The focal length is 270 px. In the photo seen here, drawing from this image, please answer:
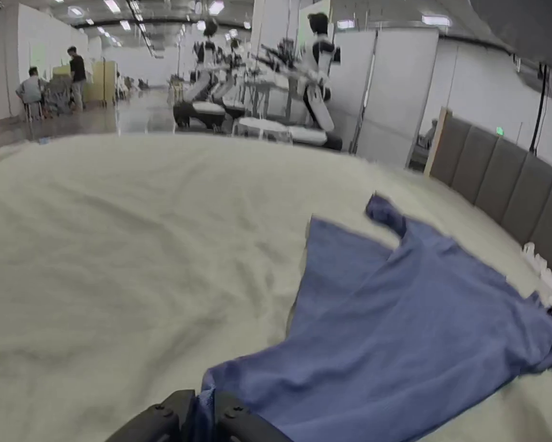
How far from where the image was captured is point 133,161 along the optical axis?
1.776 feet

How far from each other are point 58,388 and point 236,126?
5.463 feet

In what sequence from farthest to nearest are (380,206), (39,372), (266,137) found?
(266,137) → (380,206) → (39,372)

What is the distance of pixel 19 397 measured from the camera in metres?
0.094

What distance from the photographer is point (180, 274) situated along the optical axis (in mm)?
245

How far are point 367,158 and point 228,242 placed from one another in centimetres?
351.7

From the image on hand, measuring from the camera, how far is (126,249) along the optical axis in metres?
0.262

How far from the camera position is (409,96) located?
269.1cm

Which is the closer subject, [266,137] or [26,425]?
[26,425]

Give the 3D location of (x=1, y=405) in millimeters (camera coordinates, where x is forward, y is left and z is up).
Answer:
(81, 173, -114)

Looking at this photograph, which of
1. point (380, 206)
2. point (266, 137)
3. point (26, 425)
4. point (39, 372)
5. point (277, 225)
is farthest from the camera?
point (266, 137)

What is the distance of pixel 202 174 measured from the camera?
521 mm

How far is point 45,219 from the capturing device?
28.2 centimetres

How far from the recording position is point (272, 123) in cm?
168.6

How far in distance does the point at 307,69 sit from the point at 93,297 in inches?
102.21

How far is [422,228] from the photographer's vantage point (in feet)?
1.676

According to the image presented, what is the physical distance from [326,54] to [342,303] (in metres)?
2.630

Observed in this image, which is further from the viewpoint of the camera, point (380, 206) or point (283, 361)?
point (380, 206)

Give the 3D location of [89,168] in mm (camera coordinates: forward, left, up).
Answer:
(475, 377, 129)

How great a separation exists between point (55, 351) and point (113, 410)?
2.72 inches

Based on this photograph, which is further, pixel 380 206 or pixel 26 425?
pixel 380 206

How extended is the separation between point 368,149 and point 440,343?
3.555 m

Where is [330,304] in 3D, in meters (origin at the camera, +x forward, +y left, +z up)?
(0.253, -0.055, -0.078)
